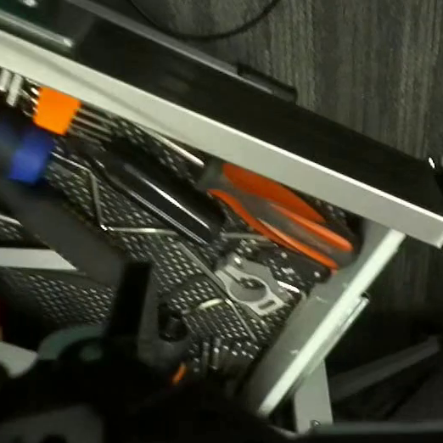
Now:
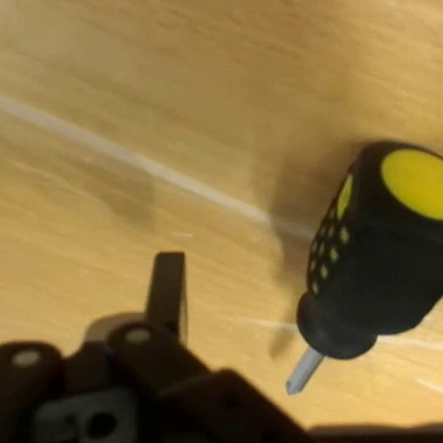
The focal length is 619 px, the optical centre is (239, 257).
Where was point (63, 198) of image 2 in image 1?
out of view
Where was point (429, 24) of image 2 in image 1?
out of view
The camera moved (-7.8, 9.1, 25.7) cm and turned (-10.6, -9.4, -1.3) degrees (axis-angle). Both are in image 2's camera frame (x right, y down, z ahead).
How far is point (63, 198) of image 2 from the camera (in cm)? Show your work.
Match in image 1: out of view, so can't triangulate
Depth by eye ≈ 17.0 cm
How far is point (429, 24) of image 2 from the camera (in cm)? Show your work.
Match in image 1: out of view, so can't triangulate
Depth by eye ≈ 12.0 cm
